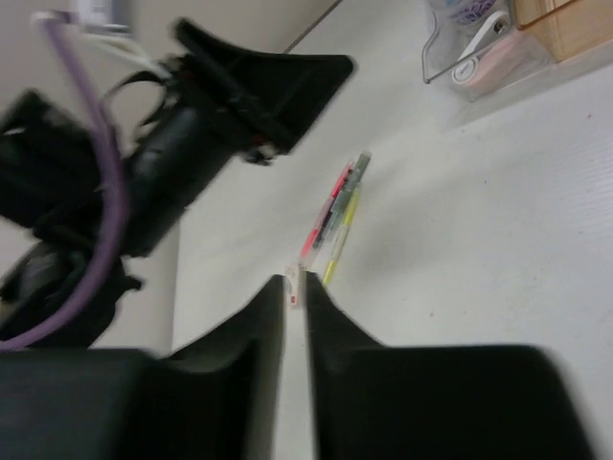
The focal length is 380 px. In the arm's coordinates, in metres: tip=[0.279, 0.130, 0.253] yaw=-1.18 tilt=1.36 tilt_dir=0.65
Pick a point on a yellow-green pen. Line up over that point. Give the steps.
Yellow-green pen: at (348, 220)
Where the gripper would land: (540, 323)
Error right in the image ≈ -0.183 m
Error up in the image ≈ 0.143 m
Image right, in the arm's axes = (cos(yaw), sin(yaw)) = (cos(-1.18), sin(-1.18)) = (0.381, -0.925)
Image up, in the arm's axes = (-sin(yaw), cos(yaw)) = (0.925, 0.381)
Move = error right × image right + error up × image up = -0.183 × (0.381, -0.925) + 0.143 × (0.925, 0.381) = (0.063, 0.224) m
Target = tip + move = (0.279, 0.130) + (0.063, 0.224) = (0.342, 0.354) m
Distance to move = √(0.063² + 0.224²) = 0.233 m
Already lined up (within 0.02 m)? 0.233 ≥ 0.02, so no
